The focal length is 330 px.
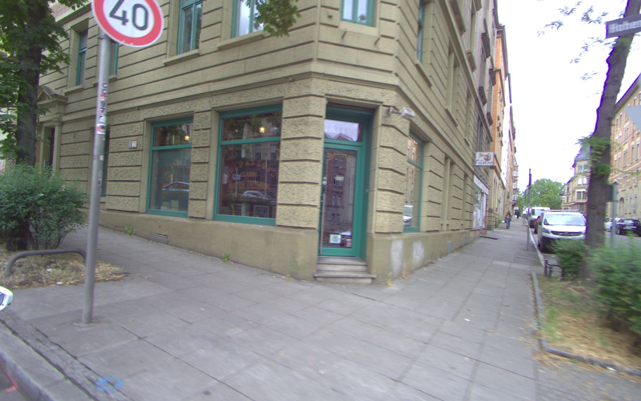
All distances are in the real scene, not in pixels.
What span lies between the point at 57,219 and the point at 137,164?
14.8 feet

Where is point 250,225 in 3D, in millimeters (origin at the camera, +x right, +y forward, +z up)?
(-1395, 6424, -298)

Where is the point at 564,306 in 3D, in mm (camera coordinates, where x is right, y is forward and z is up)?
(4083, 5558, -1579)

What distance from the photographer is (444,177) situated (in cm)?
1046

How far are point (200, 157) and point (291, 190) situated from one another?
259cm

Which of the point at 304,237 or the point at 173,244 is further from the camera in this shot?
the point at 173,244

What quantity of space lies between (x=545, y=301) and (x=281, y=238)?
4.85 m

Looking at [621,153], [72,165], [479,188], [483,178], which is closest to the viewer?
[621,153]

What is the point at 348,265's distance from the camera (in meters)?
6.10

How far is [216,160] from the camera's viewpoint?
282 inches

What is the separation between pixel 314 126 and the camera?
5.74 m

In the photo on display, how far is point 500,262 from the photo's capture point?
10476 mm

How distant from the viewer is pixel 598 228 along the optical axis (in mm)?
6528

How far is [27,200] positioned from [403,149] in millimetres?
5864

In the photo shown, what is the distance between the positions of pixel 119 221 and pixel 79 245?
2139 mm

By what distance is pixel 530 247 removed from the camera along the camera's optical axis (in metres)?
16.9

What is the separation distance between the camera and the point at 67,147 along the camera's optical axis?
10.5m

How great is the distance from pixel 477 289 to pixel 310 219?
11.9 ft

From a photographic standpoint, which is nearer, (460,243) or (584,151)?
(584,151)

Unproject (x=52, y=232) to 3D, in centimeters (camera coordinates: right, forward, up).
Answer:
(-356, 434, -29)

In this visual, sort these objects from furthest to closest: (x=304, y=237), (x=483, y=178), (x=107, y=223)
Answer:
(x=483, y=178) > (x=107, y=223) > (x=304, y=237)

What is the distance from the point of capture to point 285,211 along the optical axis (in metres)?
5.91

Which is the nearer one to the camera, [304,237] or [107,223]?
[304,237]
